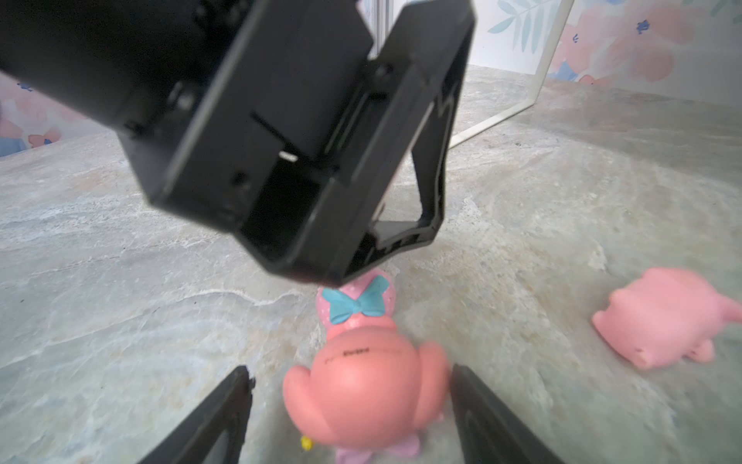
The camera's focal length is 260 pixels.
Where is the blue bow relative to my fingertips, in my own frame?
Approximately 0.004 metres left, 0.015 metres up and 0.020 metres forward.
